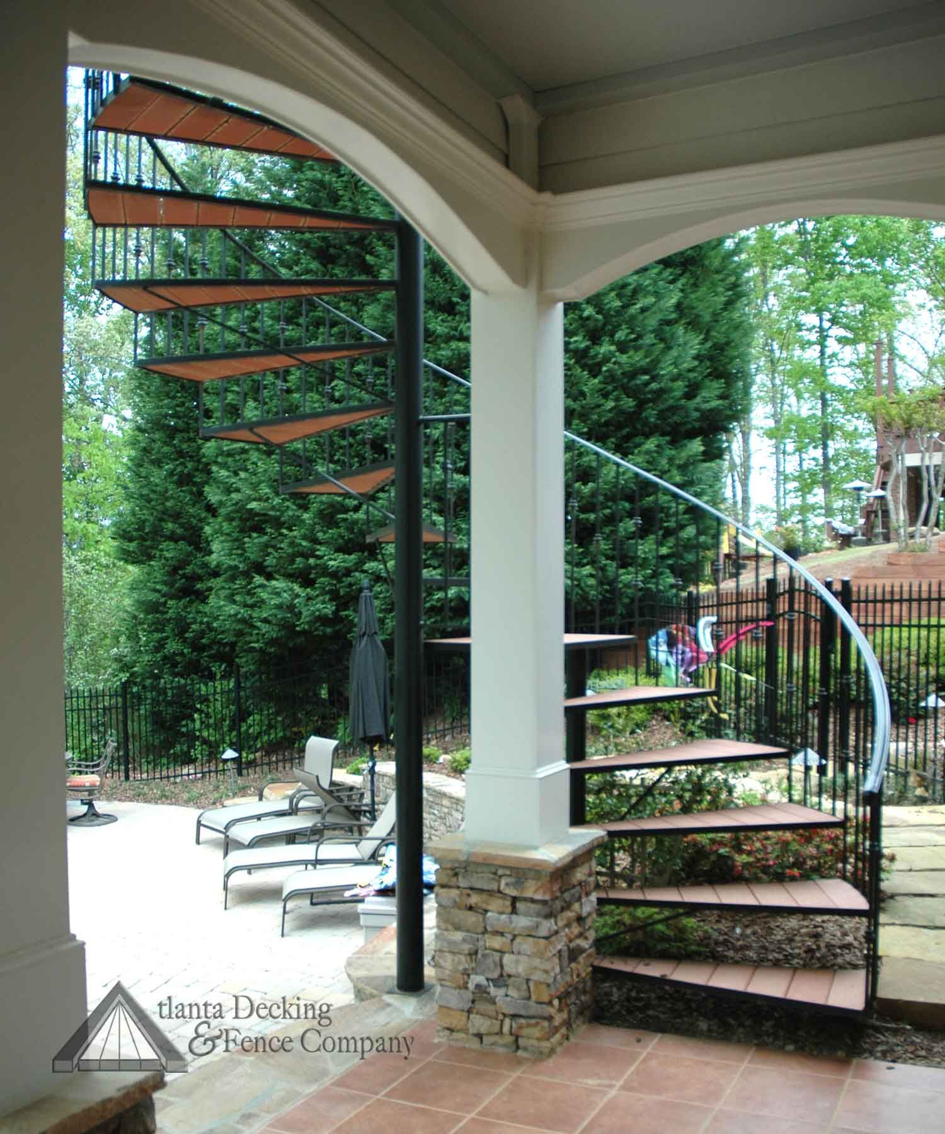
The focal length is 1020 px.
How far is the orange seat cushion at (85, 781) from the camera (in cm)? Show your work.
Edge pixels: (66, 783), (100, 780)
True span ≈ 31.1 cm
Apparent span = √((100 - 66)² + (783 - 780)²) = 34 px
Distance from the camera = focal length × true span / apparent span = 1020 × 31.1 / 34 = 933.0 cm
